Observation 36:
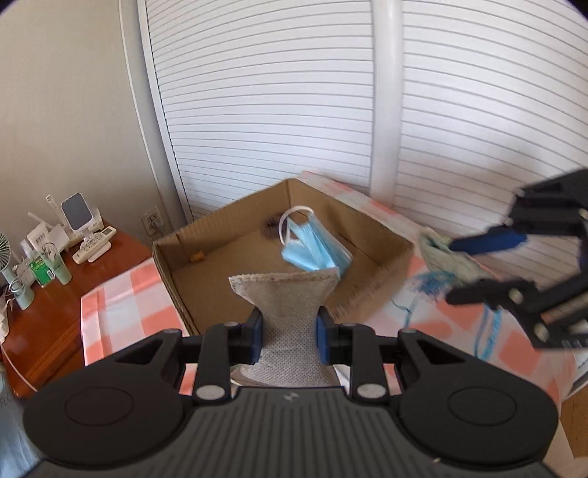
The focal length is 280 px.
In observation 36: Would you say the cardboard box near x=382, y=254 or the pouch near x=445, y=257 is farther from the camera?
The cardboard box.
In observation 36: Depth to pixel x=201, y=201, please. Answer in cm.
96.8 cm.
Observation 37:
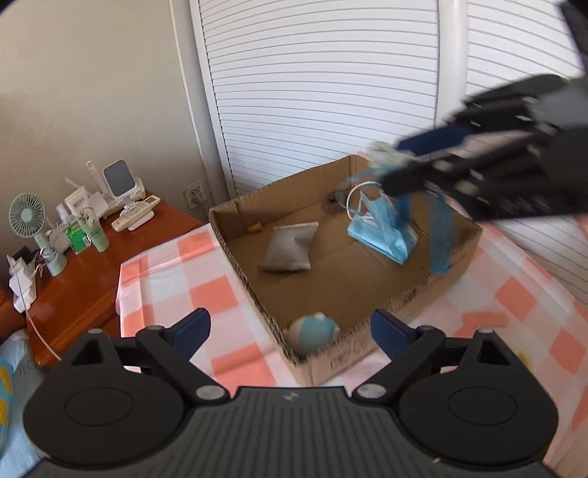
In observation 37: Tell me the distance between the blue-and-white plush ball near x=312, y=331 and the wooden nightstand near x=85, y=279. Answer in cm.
51.5 cm.
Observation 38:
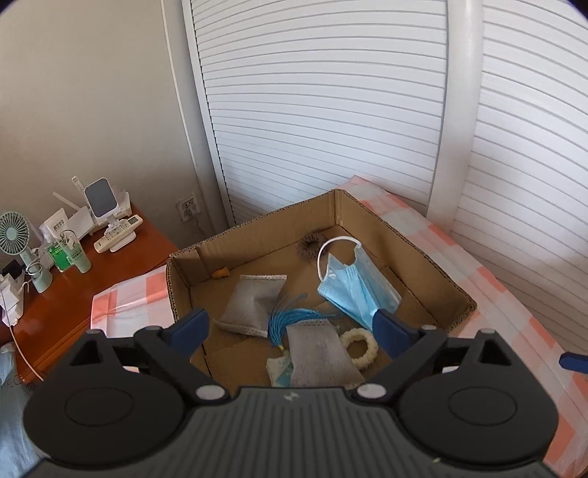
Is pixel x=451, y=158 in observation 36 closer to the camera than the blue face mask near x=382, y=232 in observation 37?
No.
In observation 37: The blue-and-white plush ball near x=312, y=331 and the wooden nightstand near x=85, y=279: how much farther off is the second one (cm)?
23.5 cm.
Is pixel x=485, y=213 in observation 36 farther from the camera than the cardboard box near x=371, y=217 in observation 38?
Yes.
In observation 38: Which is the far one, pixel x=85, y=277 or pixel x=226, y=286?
Pixel x=85, y=277.
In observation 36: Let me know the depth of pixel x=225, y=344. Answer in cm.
8.7 cm.
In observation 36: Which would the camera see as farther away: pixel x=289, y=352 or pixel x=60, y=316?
Pixel x=60, y=316.
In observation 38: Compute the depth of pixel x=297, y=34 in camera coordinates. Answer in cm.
42.9 cm.
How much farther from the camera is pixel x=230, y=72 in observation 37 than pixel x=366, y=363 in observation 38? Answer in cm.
46.5 cm.
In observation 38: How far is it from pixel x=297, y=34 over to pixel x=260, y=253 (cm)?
44.3 cm.
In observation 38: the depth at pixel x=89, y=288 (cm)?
45.9 cm.
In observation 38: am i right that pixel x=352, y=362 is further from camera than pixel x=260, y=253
No.
